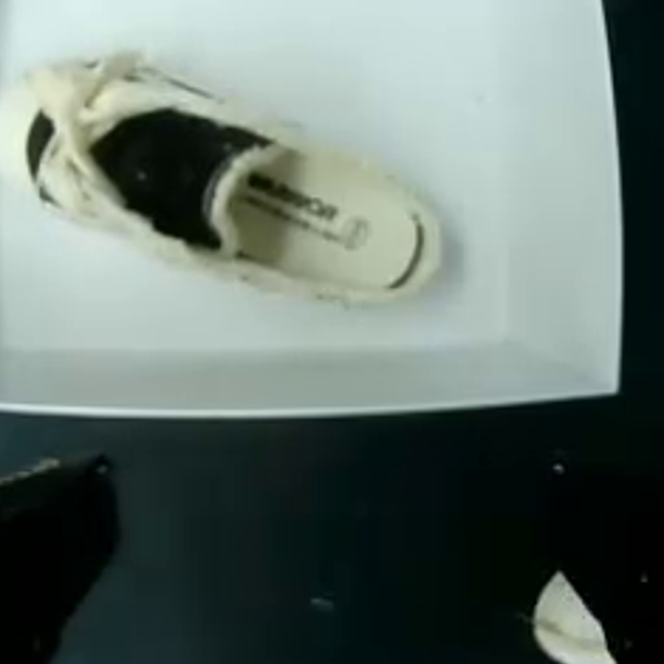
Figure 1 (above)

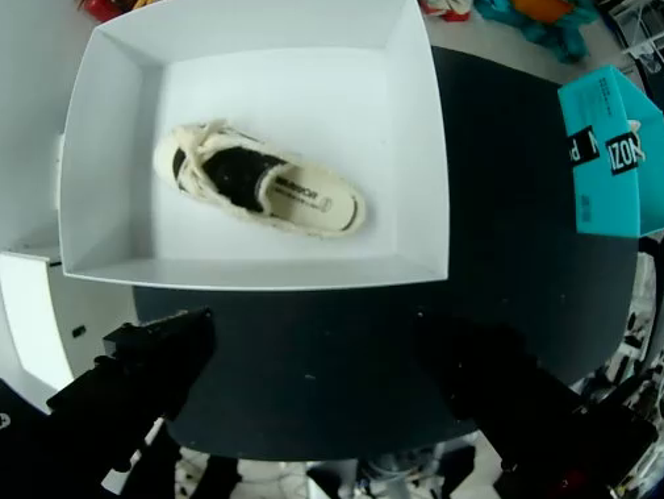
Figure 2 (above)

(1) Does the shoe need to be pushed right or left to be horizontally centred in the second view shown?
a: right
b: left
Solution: a
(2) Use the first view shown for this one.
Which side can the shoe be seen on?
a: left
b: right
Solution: a
